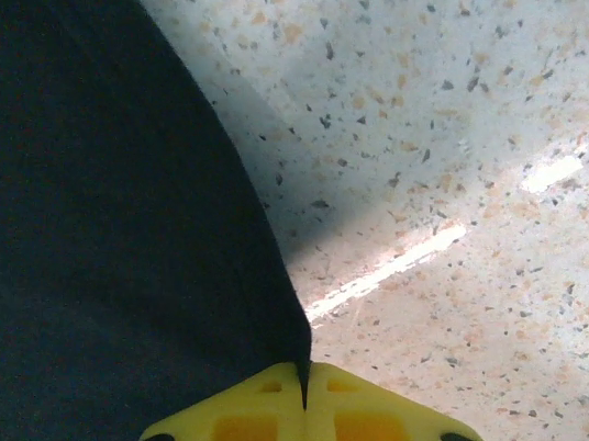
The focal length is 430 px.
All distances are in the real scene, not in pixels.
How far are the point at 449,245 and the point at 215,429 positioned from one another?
0.08m

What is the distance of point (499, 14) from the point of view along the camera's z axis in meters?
0.10

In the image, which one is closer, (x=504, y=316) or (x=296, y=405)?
(x=296, y=405)

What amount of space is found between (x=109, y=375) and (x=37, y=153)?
0.08m

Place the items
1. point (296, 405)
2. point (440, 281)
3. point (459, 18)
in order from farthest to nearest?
point (440, 281), point (459, 18), point (296, 405)

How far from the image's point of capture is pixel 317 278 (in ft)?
0.43

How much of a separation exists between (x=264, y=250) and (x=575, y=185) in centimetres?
8.2

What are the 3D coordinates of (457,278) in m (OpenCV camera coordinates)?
(0.047, 0.017, 0.122)

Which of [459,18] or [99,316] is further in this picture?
[99,316]

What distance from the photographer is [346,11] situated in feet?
0.33

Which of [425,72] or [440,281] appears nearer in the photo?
[425,72]

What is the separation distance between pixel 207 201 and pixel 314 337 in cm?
5.7

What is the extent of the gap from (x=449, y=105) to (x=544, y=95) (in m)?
0.02

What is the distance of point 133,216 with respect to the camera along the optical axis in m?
0.12

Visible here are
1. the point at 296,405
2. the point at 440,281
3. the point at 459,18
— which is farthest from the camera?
the point at 440,281

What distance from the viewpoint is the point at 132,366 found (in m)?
0.14

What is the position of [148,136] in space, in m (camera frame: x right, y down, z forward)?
(-0.038, -0.022, 0.114)

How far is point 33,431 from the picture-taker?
6.33 inches

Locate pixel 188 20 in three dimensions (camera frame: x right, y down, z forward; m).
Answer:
(-0.026, -0.050, 0.107)

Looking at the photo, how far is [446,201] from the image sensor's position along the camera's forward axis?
0.374 ft

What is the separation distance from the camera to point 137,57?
4.21 inches

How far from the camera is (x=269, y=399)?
0.07 m
